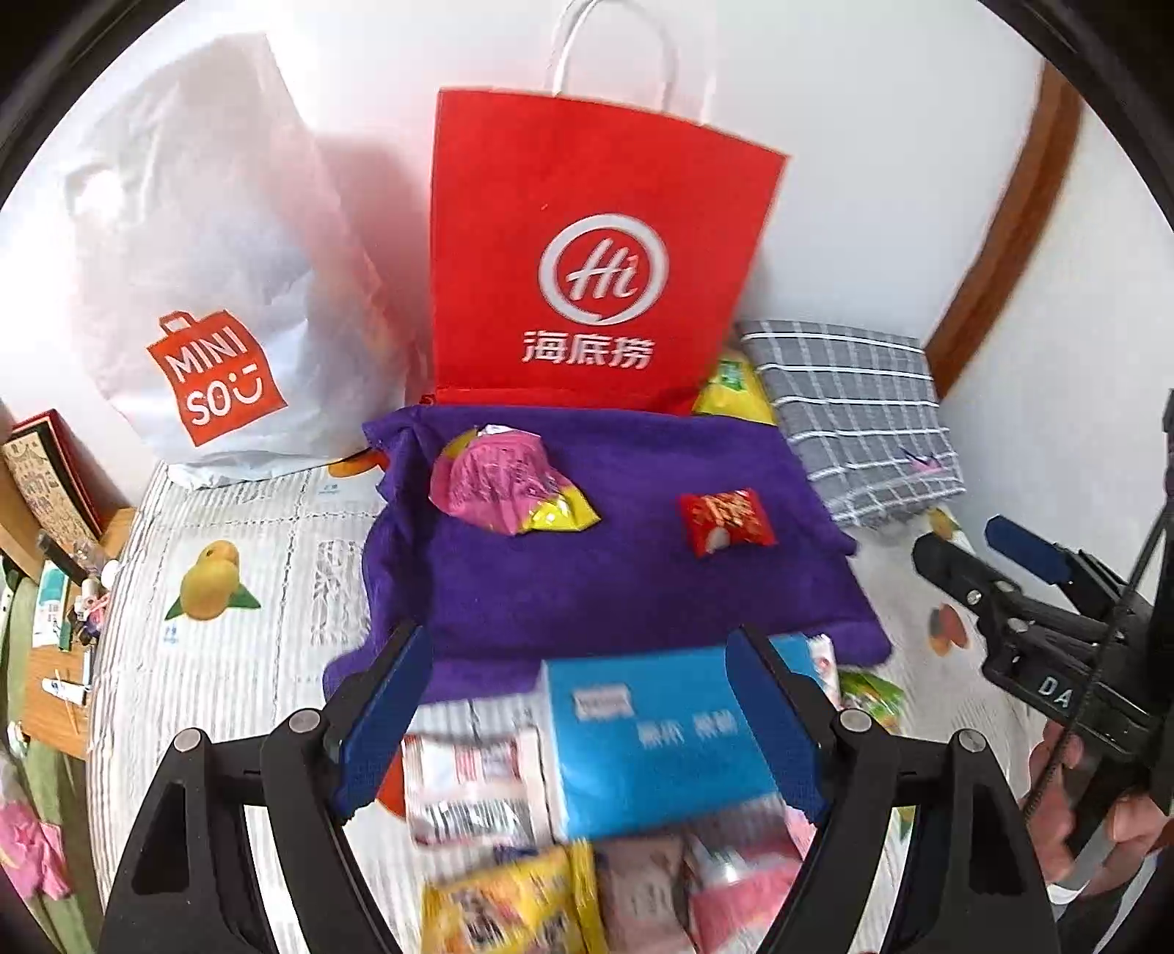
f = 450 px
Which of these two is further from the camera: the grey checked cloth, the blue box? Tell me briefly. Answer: It would be the grey checked cloth.
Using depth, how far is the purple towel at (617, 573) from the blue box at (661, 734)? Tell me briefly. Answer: 13.3 cm or so.
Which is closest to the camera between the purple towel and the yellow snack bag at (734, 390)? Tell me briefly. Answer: Pretty sure it's the purple towel.
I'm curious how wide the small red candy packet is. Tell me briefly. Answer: Roughly 4.2 cm.
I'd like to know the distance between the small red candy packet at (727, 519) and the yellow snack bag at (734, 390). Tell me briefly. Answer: Approximately 14.6 cm.
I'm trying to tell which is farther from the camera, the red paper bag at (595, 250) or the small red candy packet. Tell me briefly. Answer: I'd go with the small red candy packet.
